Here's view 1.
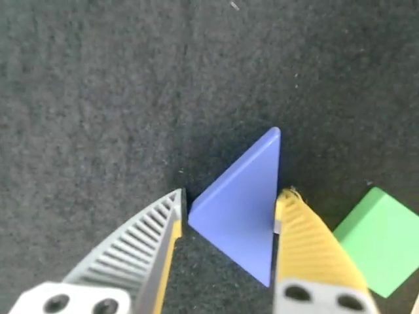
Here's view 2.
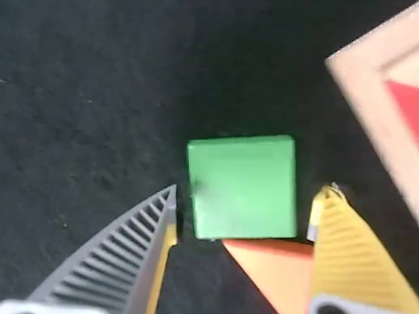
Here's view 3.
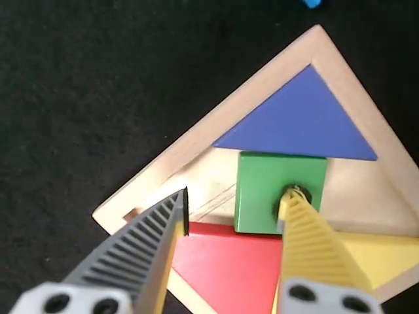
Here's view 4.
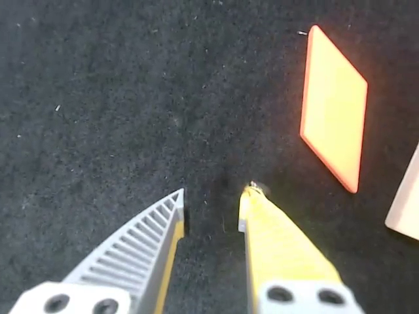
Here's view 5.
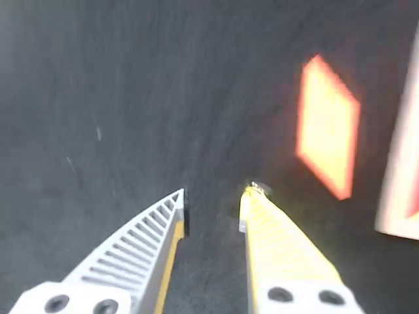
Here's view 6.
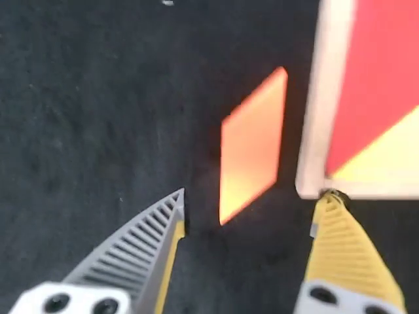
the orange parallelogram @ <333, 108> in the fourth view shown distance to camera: 128 millimetres.
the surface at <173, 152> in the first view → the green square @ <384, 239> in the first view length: 85 millimetres.
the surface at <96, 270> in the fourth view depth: 83 millimetres.
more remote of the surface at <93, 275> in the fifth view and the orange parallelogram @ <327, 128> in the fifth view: The orange parallelogram @ <327, 128> in the fifth view.
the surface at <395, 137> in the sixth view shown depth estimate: 131 millimetres.
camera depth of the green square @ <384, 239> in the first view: 112 millimetres.
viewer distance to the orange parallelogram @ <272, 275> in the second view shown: 129 millimetres.
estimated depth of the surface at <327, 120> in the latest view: 128 millimetres.
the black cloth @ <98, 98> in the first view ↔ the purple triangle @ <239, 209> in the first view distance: 64 millimetres.
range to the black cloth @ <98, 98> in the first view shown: 101 millimetres.
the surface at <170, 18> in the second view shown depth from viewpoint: 119 millimetres.
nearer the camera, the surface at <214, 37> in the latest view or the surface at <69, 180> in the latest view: The surface at <214, 37> in the latest view.
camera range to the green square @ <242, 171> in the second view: 120 millimetres.
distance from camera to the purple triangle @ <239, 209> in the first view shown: 111 millimetres.
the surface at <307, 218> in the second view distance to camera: 136 millimetres.
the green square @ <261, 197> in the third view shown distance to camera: 128 millimetres.
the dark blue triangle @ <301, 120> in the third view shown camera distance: 116 millimetres.
